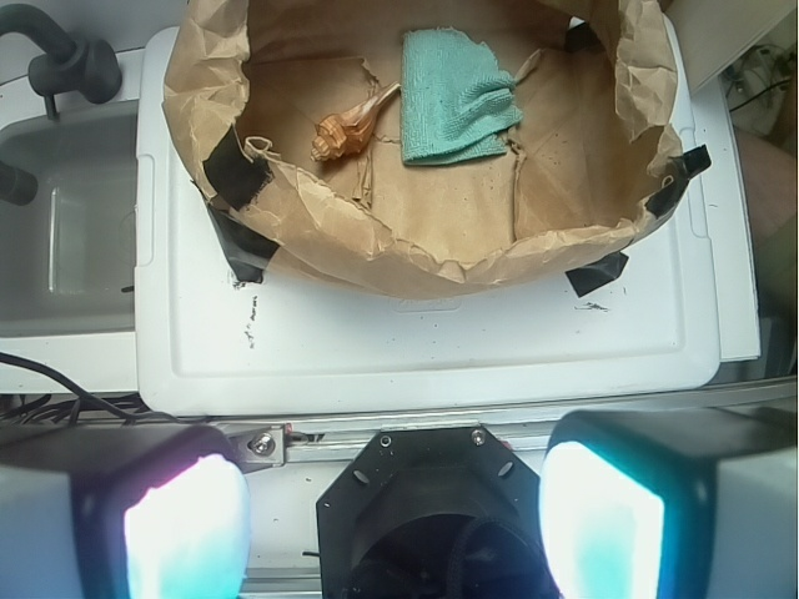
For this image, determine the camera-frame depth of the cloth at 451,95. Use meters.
About 0.281 meters.
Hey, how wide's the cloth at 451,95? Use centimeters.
About 7.7 centimeters.
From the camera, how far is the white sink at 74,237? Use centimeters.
About 36.8 centimeters.
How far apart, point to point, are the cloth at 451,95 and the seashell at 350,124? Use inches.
About 2.9 inches.
